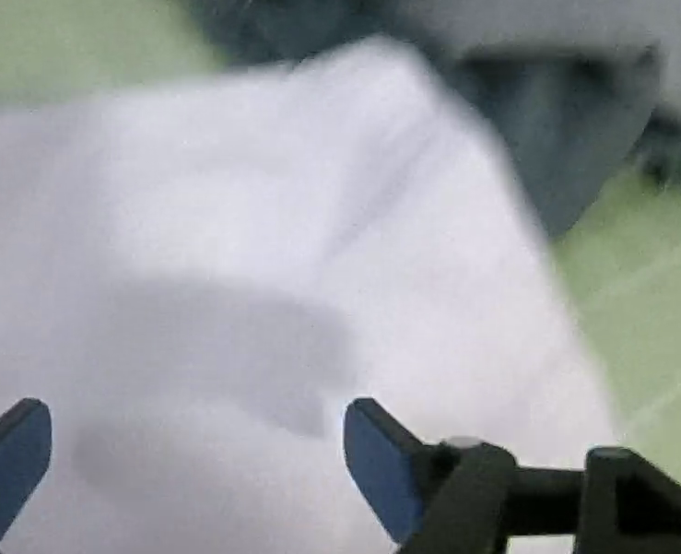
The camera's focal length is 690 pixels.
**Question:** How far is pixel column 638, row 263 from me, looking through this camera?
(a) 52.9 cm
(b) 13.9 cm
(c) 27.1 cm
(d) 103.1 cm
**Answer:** c

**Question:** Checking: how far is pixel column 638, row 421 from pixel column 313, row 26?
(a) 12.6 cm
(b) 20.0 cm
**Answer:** b

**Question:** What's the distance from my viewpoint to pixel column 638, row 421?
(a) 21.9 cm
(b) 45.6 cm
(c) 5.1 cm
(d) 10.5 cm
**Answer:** a

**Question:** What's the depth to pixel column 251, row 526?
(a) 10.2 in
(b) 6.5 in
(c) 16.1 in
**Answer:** b

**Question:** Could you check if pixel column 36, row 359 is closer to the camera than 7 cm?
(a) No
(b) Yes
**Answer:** a

